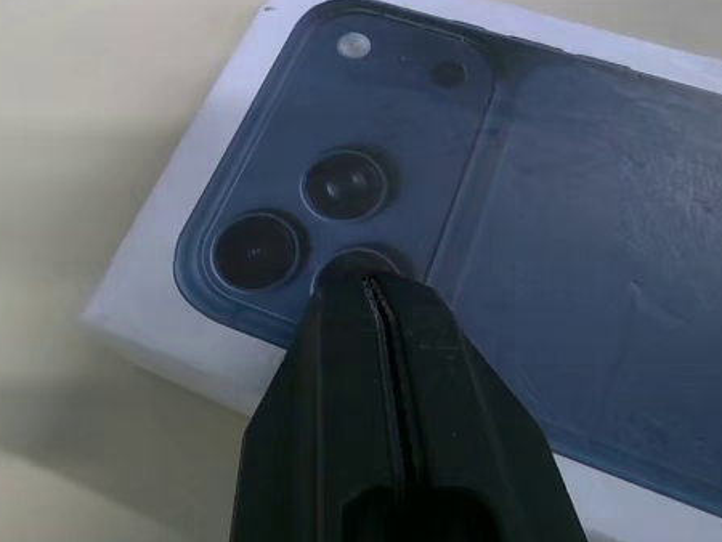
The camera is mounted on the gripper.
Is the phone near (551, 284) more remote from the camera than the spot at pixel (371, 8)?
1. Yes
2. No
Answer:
2.
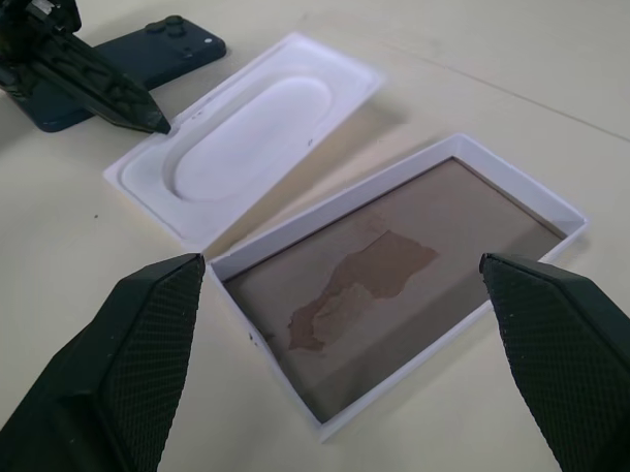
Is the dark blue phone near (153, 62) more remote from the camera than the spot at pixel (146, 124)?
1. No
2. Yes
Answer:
2.
